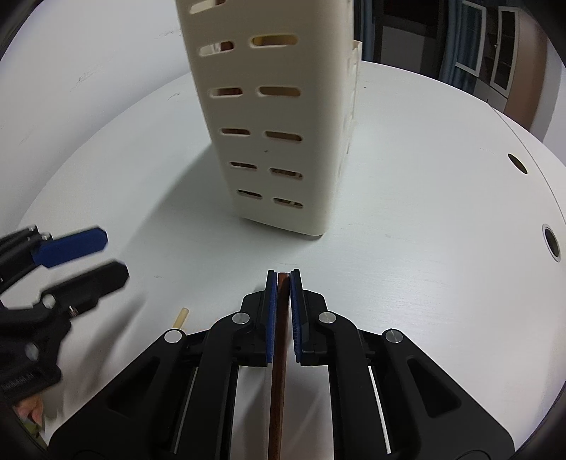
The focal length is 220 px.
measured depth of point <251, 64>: 7.2 cm.
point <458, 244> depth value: 14.7 cm.
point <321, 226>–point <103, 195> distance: 31.1 cm.
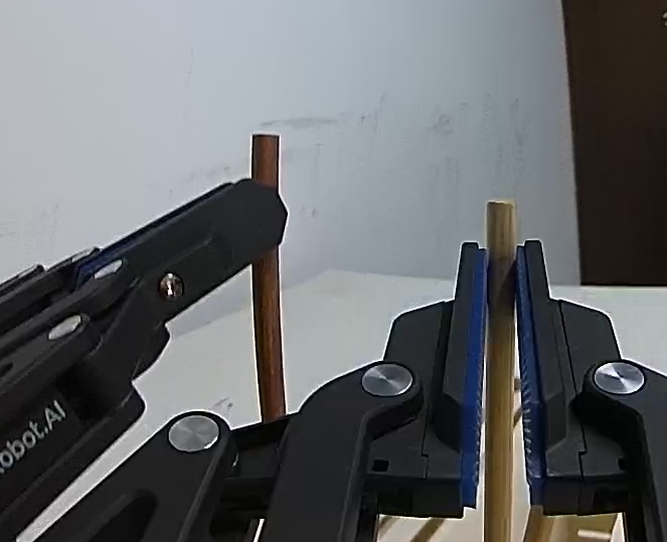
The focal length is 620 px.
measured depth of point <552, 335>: 9.3 cm.
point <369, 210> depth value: 130.2 cm.
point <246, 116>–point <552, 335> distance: 99.4 cm.
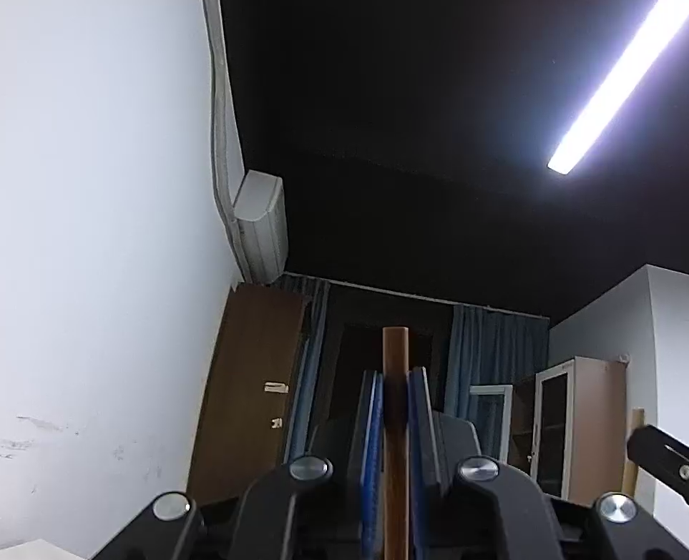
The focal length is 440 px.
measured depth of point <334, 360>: 346.8 cm.
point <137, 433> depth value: 141.1 cm.
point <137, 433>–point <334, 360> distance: 217.0 cm.
